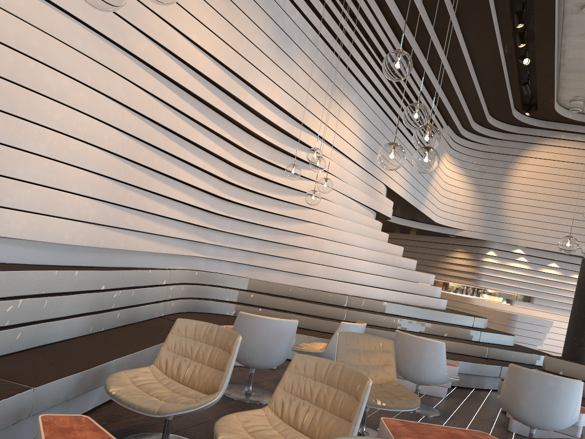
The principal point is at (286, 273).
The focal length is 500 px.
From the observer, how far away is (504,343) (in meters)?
7.77

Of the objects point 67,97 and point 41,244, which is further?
point 41,244

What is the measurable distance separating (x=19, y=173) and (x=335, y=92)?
459 centimetres

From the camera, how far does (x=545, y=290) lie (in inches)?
555

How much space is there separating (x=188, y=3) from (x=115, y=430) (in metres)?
3.27

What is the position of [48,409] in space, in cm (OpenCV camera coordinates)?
(-138, 79, 292)

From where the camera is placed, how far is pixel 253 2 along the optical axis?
187 inches

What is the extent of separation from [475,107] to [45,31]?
10988 mm

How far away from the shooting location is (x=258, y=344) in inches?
167

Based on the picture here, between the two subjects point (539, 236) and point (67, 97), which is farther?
point (539, 236)

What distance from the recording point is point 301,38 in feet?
18.4

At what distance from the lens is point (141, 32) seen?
371 centimetres

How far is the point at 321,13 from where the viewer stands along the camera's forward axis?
5.91 metres

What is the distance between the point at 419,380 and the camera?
4.96 meters

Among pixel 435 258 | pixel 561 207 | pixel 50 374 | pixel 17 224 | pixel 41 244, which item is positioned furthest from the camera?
pixel 435 258

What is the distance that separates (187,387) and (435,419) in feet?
9.12

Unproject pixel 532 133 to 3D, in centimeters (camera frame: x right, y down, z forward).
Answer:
(642, -367, 1314)

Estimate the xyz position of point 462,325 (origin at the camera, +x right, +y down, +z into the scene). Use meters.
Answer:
(2.70, 0.79, 7.74)

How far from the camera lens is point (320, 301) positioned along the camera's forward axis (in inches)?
275

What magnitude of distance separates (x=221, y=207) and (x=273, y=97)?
4.48 feet

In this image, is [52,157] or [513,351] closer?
[52,157]

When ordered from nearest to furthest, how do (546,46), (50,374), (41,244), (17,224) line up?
(50,374), (17,224), (41,244), (546,46)

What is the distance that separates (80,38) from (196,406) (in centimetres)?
245
